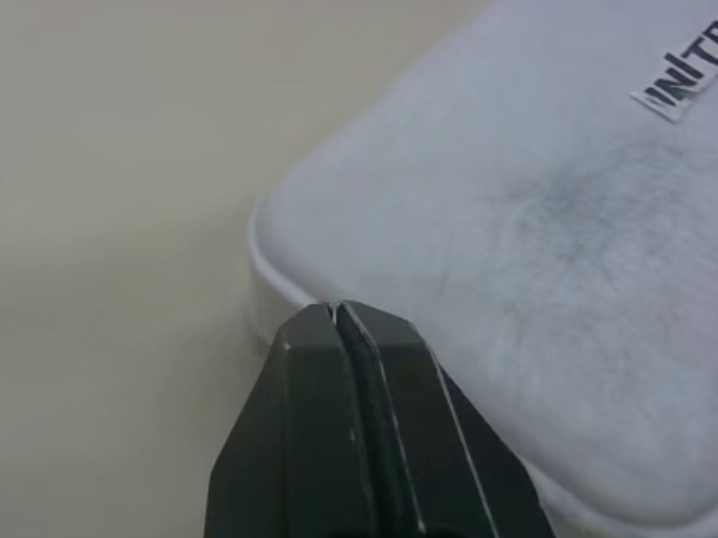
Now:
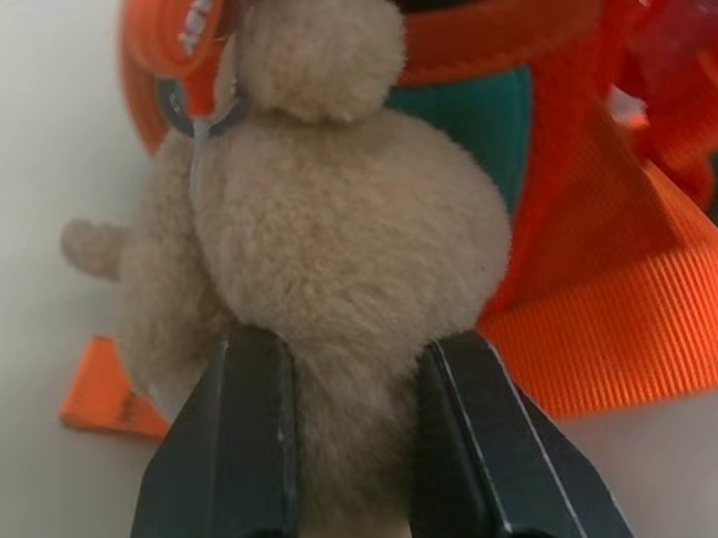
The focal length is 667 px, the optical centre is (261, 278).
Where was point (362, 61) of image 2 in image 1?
out of view
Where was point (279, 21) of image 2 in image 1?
out of view
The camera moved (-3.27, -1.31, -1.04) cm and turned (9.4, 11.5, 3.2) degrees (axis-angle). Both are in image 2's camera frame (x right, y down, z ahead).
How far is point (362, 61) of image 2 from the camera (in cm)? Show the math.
Same point in image 1: out of view, so can't triangulate
Estimated depth ≈ 7.8 cm
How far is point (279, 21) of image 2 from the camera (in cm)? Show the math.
Same point in image 1: out of view, so can't triangulate
Estimated depth ≈ 8.0 cm
